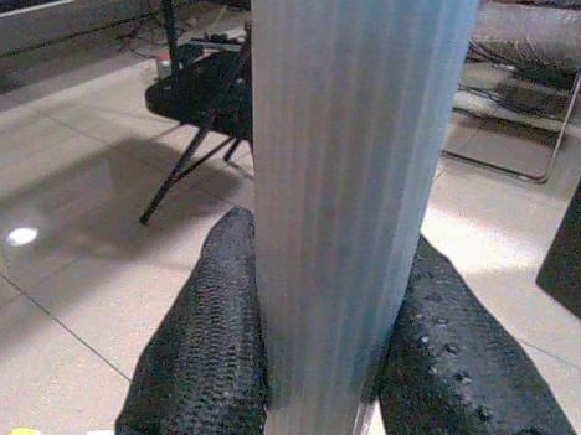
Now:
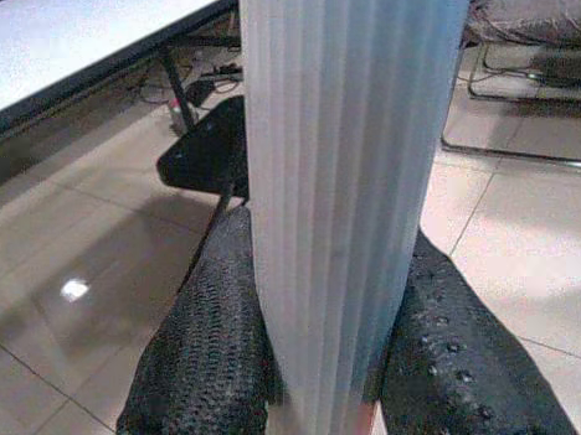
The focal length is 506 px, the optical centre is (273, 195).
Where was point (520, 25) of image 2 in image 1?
[488, 40]
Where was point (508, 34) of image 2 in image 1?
[476, 46]
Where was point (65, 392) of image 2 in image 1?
[18, 288]
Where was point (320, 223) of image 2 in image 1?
moved
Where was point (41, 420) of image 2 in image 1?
out of view
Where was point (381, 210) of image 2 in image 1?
on the gripper
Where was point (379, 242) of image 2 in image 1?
on the gripper
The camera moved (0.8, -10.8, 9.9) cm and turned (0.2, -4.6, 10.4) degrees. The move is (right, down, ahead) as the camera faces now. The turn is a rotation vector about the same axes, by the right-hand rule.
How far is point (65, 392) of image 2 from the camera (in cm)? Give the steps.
Same point in image 1: (18, 288)
Lens distortion: small
With the camera's turn undone = (18, 288) rotated by (-0.2, 4.6, -10.4) degrees = (87, 326)
Shift in y = 326 - 392 = -66 px
Pixels from centre = 326 - 195 = 131 px
Depth = (focal length × move down - pixels from centre × move ahead) / shift = (506 × (-10.8) - 131 × 9.9) / (-66) = (-5464.8 - 1296.9) / (-66) = -6761.7 / (-66) = 102.5 cm
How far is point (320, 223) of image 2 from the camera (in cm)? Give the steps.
Same point in image 1: it moved, so can't triangulate
Estimated depth ≈ 5.8 cm
